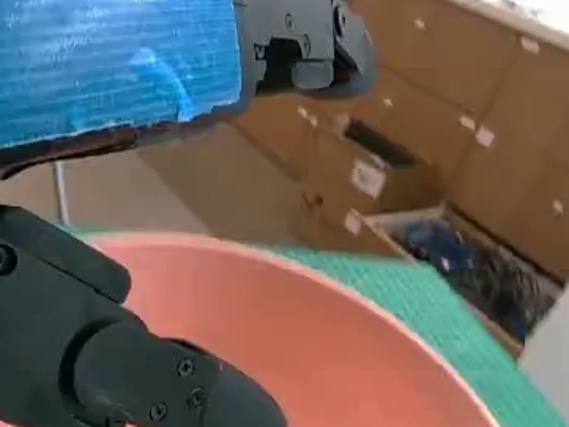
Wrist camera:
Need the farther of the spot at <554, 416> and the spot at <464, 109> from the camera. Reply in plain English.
Ranking the spot at <554, 416> and the spot at <464, 109> by depth, the farther comes out as the spot at <464, 109>.
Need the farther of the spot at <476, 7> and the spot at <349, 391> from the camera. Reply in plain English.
Ranking the spot at <476, 7> and the spot at <349, 391> by depth, the farther comes out as the spot at <476, 7>.
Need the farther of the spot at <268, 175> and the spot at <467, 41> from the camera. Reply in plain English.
Ranking the spot at <268, 175> and the spot at <467, 41> by depth, the farther comes out as the spot at <268, 175>.
